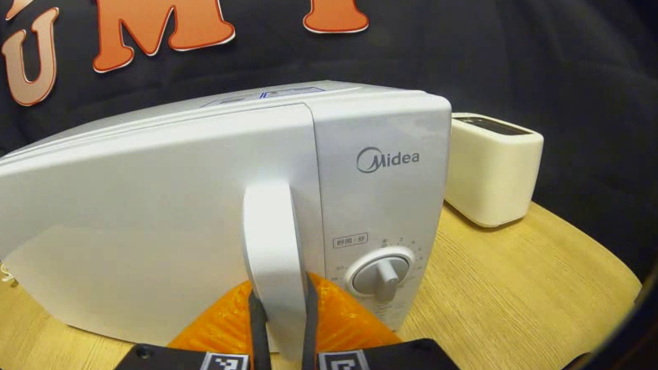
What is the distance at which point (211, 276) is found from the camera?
5.65 inches

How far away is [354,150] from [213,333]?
0.115 m

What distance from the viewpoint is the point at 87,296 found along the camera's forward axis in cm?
13.6

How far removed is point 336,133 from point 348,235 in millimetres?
65

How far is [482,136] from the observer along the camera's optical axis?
0.324 meters

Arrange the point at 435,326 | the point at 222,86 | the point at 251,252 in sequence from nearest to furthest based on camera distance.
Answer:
1. the point at 251,252
2. the point at 435,326
3. the point at 222,86

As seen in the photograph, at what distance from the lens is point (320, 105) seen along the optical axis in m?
0.122

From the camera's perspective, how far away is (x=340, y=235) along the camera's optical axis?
0.479 feet

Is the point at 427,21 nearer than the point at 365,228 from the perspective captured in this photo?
No

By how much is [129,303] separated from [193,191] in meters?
0.135

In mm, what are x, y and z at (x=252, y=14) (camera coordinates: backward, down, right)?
(-442, -411, -143)

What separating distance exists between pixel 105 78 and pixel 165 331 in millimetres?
643

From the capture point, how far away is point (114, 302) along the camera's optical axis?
14.3 cm

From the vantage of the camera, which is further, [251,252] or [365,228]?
[365,228]

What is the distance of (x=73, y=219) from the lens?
0.111m

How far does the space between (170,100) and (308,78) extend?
0.317 m

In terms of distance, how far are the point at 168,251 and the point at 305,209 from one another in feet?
0.284

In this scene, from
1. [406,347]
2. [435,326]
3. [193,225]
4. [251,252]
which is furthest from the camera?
[435,326]

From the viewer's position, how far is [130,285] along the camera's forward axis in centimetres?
13.8

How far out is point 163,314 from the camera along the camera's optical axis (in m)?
0.151

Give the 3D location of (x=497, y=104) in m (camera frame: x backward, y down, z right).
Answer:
(-0.631, -0.241, 0.501)

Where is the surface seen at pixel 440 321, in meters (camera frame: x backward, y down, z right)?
(-0.219, 0.155, 0.118)

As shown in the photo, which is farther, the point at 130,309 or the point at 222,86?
the point at 222,86
